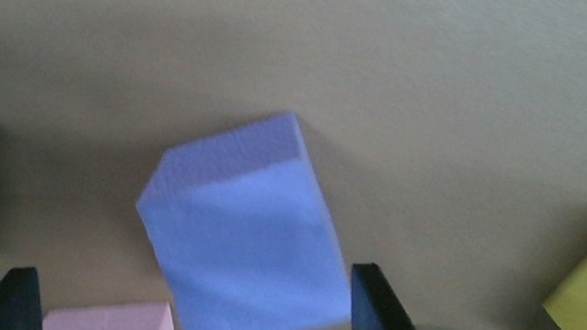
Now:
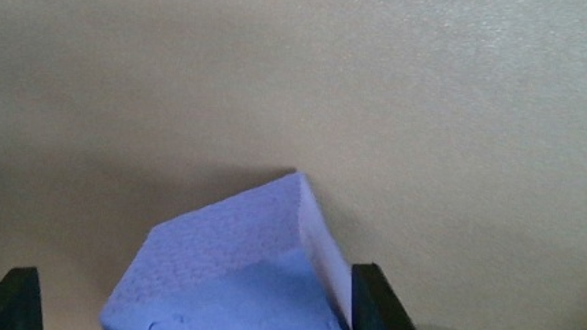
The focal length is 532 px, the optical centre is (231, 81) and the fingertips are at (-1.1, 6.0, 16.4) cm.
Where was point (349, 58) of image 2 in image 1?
[329, 35]
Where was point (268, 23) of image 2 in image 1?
[260, 13]
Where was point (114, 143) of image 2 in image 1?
[140, 125]
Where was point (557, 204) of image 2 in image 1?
[515, 144]
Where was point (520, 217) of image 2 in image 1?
[484, 156]
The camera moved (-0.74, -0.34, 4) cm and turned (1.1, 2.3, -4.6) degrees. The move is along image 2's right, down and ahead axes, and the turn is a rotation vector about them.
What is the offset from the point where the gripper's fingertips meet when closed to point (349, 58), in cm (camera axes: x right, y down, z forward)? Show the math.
Match in image 1: (329, 35)
Lens distortion: small
Without the rotation = (329, 35) rotated by (-1.1, -2.3, 4.6) degrees = (310, 53)
Shift in x = 310 − 349 = -39 px
Pixels from centre = 310 − 231 = 79 px
Depth = (focal length × move right − pixels from centre × move ahead) ÷ shift = (532 × (-0.74) − 79 × 4) ÷ (-39) = (-393.68 − 316) ÷ (-39) = -709.68 ÷ (-39) = 18.2 cm
Right of the camera = (x − centre x) × depth ÷ focal length = (349 − 231) × 18.2 ÷ 532 = 4.0 cm
Down from the camera = (y − centre y) × depth ÷ focal length = (58 − 81) × 18.2 ÷ 532 = -0.8 cm
Offset = (right, down, depth) − fingertips = (4.0, -0.8, 18.2) − (-1.1, 6.0, 16.4) = (5.1, -6.8, 1.8) cm
Would the fingertips close on that exact spot? no
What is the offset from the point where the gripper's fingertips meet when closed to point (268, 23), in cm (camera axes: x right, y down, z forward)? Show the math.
Match in image 1: (260, 13)
Lens distortion: small, but there's too little parallax to triangulate reliably
Depth ≈ 18.0 cm
Right of the camera = (x − centre x) × depth ÷ focal length = (268 − 231) × 18.0 ÷ 532 = 1.3 cm
Down from the camera = (y − centre y) × depth ÷ focal length = (23 − 81) × 18.0 ÷ 532 = -2.0 cm
Offset = (right, down, depth) − fingertips = (1.3, -2.0, 18.0) − (-1.1, 6.0, 16.4) = (2.4, -8.0, 1.6) cm
Would the fingertips close on that exact spot? no
